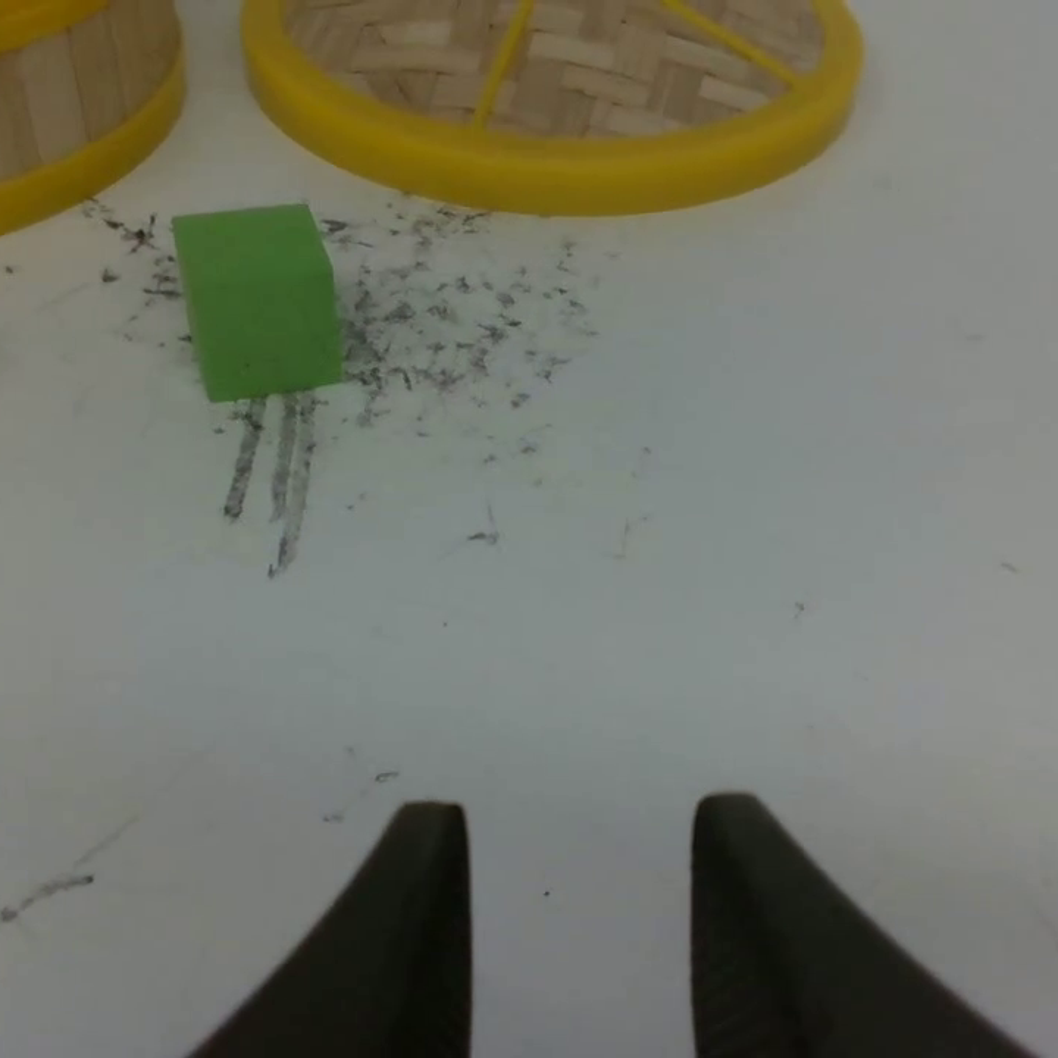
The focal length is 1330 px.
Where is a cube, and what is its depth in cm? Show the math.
Pixel: (253, 259)
Endpoints: (247, 208), (273, 393)
Span in the image = √((273 - 247)² + (393 - 208)²) = 187 px
Physical span ≈ 4.7 cm
Distance from the camera = focal length × physical span / span in the image = 1330 × 4.7 / 187 = 33.4 cm
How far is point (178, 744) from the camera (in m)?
0.262
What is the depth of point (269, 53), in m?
0.449
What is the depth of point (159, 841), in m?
0.246
